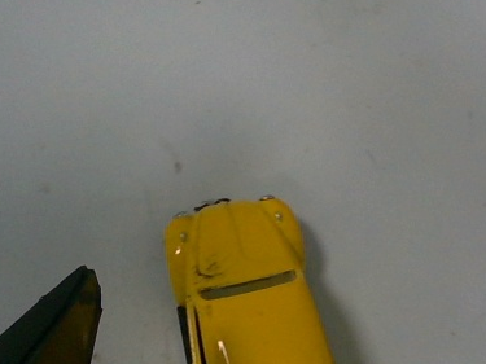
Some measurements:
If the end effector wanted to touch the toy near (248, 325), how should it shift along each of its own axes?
Left by 0.6 centimeters / down by 4.9 centimeters / forward by 3.0 centimeters
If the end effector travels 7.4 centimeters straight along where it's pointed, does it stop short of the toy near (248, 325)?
No
